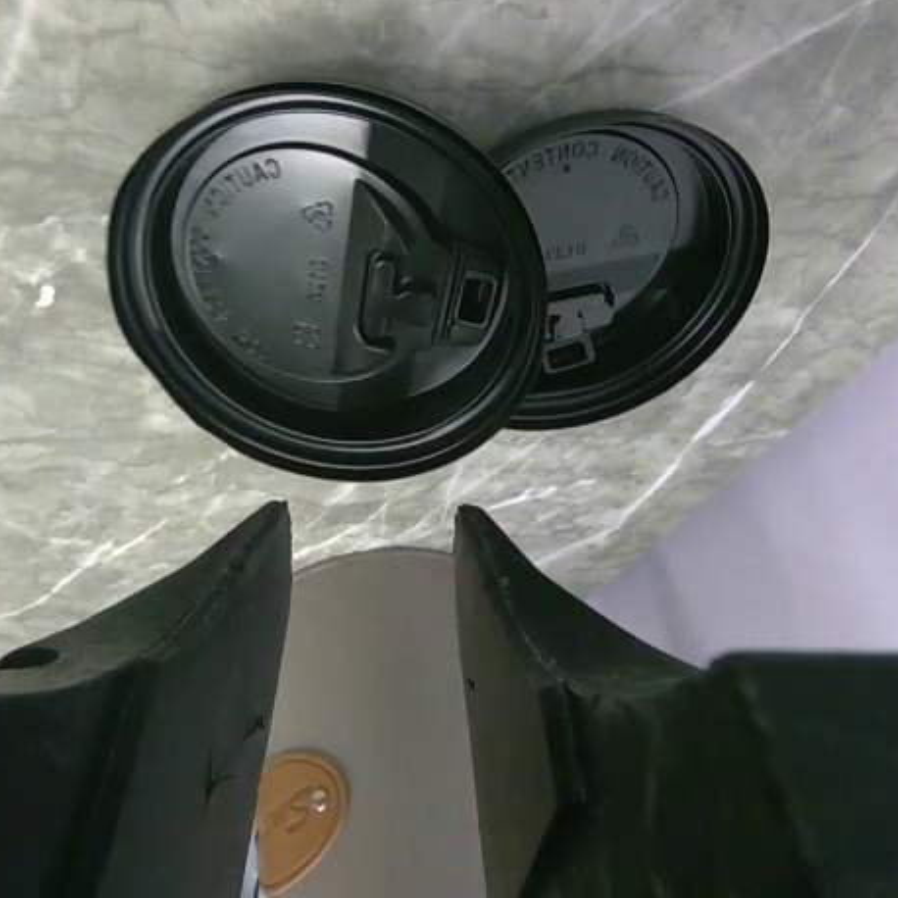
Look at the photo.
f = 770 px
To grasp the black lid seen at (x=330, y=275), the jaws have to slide left.
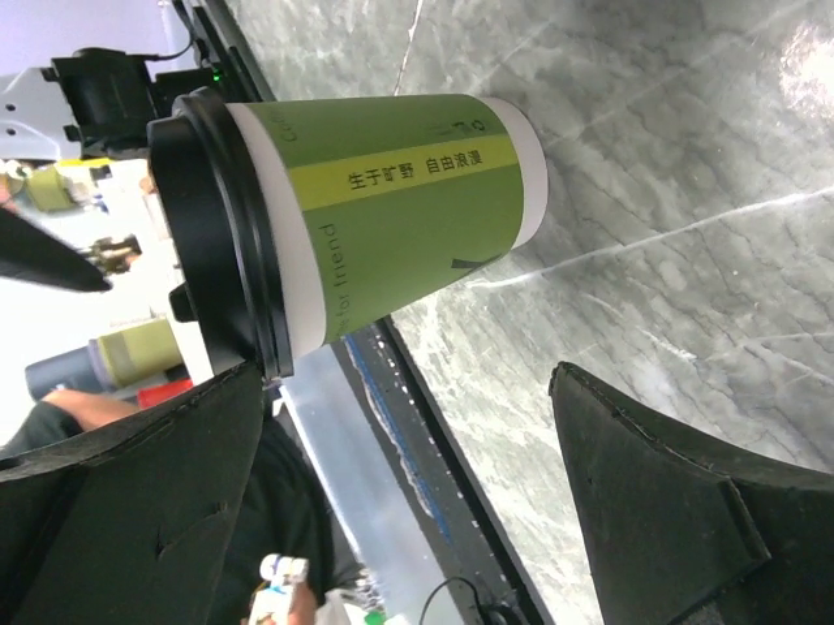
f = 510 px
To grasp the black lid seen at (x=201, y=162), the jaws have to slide left.
